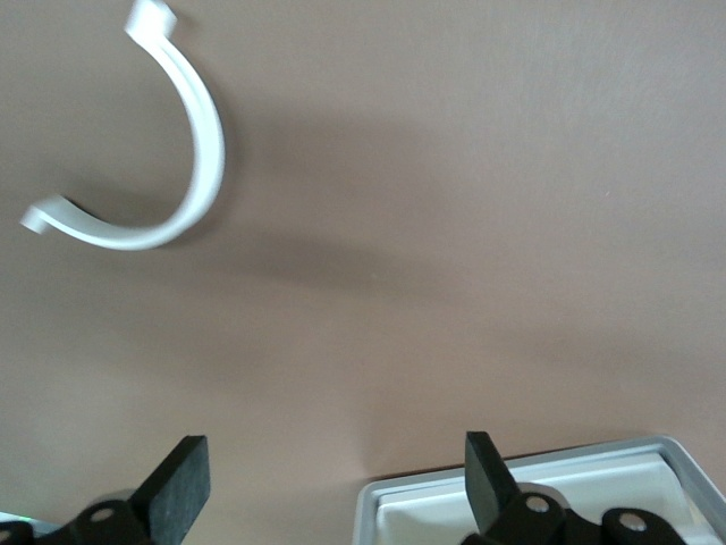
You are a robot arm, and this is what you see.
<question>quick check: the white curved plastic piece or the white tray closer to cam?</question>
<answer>white curved plastic piece</answer>
